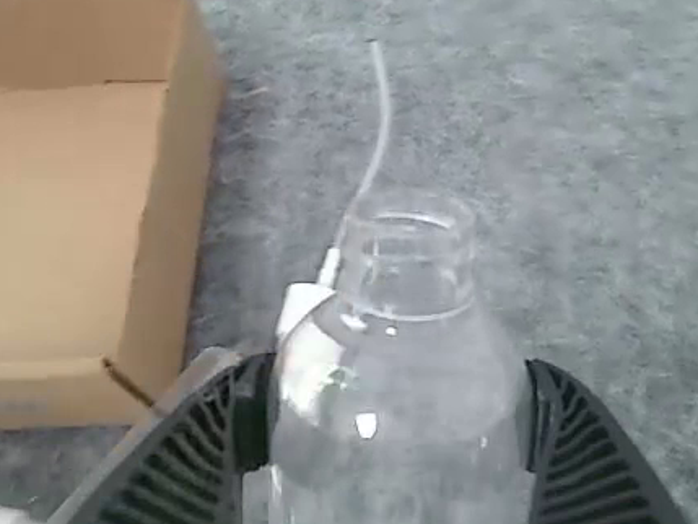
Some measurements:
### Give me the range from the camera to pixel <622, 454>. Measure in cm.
Pixel <622, 454> sits about 10.1 centimeters away.

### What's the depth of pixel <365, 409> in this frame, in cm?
Pixel <365, 409> sits about 12.6 centimeters away.

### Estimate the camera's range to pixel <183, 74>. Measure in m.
That's 0.271 meters.

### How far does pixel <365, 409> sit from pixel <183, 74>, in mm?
Best guess: 183 millimeters.

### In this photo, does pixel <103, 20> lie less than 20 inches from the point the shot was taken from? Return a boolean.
True

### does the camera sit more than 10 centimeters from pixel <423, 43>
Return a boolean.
True

